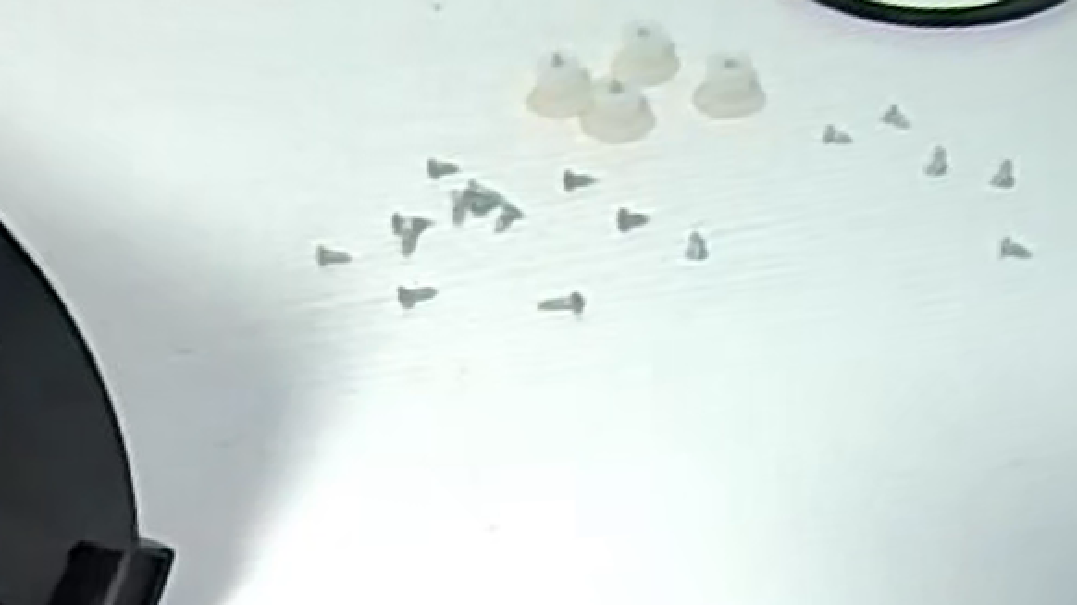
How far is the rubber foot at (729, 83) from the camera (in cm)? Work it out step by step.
Endpoints: (692, 97), (766, 97)
True size ≈ 2.6 cm
Apparent size = 766 − 692 = 74 px
Focal length ≈ 1480 px
Depth = focal length × true size ÷ apparent size = 1480 × 2.6 ÷ 74 = 52.0 cm
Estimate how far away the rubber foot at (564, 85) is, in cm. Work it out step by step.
Endpoints: (574, 57), (551, 119)
True size ≈ 2.3 cm
Apparent size = √((574 − 551)² + (119 − 57)²) = 66 px
Depth = focal length × true size ÷ apparent size = 1480 × 2.3 ÷ 66 = 51.6 cm
